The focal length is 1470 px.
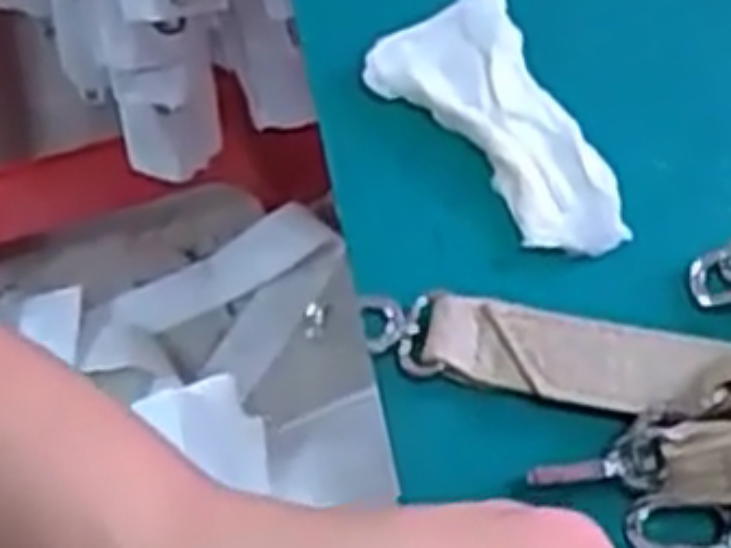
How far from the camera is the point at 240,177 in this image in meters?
1.203

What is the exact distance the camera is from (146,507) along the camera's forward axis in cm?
28.2

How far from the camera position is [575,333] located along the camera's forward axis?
401 millimetres

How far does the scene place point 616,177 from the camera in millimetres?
421

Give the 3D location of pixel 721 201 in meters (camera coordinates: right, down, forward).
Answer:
(0.103, -0.021, 0.421)

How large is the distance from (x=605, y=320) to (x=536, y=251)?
1.23 inches

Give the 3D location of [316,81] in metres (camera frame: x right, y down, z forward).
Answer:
(-0.015, -0.062, 0.471)

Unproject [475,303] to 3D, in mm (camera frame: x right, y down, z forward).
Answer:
(31, 8, 409)

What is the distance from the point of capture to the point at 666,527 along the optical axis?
383mm

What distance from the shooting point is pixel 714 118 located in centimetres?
43.1

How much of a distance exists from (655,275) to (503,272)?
1.70 inches

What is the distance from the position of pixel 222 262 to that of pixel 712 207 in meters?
0.874

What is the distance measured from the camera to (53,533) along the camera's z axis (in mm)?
283

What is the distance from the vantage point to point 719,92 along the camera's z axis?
0.434 metres

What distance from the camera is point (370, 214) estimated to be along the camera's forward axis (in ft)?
1.450
